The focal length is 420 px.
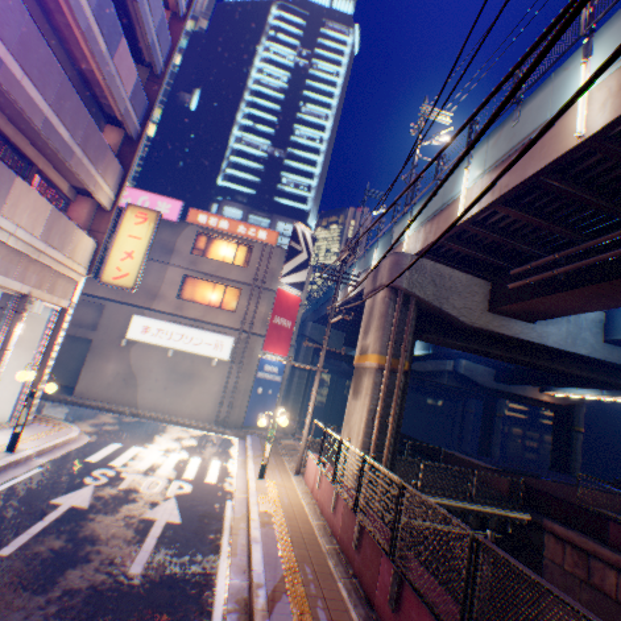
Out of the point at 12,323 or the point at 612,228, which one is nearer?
the point at 612,228

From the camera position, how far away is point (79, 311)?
2631 cm

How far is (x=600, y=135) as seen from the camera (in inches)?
303

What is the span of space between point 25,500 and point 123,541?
275 centimetres

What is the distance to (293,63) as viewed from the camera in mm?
60919

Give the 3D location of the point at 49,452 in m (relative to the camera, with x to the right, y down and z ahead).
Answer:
(-7.92, 4.26, 13.89)

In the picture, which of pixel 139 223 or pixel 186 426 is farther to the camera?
pixel 186 426

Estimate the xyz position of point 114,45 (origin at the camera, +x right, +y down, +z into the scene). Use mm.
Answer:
(-6277, -8568, 13298)

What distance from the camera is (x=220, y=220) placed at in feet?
91.2

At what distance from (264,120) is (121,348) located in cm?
4456

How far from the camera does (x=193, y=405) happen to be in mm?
26312

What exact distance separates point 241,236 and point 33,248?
15931 mm

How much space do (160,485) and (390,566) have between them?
7.95 meters

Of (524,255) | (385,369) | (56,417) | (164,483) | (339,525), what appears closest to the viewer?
(339,525)

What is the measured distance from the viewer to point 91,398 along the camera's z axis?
2556 cm

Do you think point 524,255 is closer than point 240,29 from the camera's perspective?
Yes

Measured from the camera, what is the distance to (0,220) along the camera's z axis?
10.7 m

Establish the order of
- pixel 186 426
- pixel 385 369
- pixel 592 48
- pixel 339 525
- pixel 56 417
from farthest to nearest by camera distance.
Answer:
pixel 186 426 > pixel 56 417 > pixel 385 369 > pixel 339 525 > pixel 592 48

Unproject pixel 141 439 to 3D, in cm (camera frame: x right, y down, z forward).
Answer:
(-696, 528, 1866)

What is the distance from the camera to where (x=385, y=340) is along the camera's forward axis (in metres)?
16.5

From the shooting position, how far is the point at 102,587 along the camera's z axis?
724cm

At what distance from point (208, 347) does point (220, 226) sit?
7876mm

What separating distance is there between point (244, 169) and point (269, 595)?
5645 centimetres
